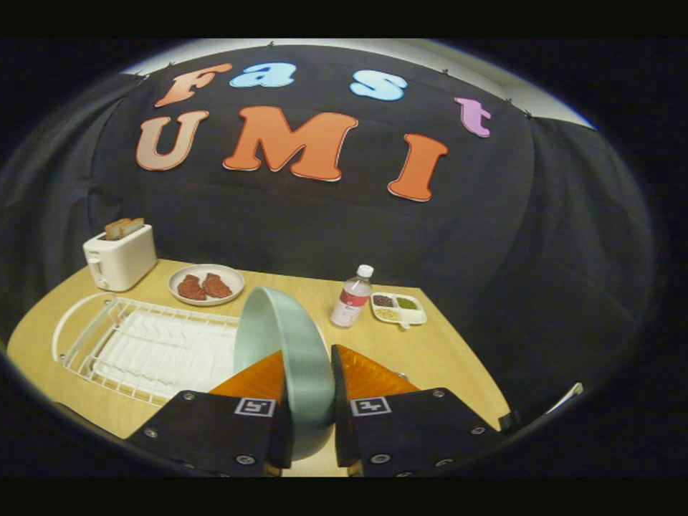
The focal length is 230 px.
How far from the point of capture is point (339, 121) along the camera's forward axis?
21.41 inches

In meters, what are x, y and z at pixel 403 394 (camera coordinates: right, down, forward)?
(0.025, 0.058, 0.073)

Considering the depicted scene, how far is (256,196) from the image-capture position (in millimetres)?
607

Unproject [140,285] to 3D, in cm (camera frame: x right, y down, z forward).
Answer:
(-50.6, 7.5, 42.1)

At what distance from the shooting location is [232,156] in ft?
1.780

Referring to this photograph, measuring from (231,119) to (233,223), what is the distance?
36.2 cm

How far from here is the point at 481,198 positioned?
2.303 feet

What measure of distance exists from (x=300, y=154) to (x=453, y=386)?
745 millimetres

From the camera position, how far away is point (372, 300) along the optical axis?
62.9 centimetres

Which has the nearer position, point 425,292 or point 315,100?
point 315,100

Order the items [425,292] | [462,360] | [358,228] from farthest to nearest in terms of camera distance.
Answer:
[425,292] → [358,228] → [462,360]

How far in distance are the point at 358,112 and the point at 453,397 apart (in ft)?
2.314

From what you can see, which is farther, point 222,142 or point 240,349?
point 222,142

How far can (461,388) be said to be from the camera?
1.270 ft

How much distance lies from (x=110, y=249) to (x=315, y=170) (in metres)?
0.567

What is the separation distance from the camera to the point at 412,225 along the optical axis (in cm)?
71.5

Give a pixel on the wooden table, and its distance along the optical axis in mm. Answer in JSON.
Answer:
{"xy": [451, 355], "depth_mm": 493}

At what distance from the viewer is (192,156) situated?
517 millimetres
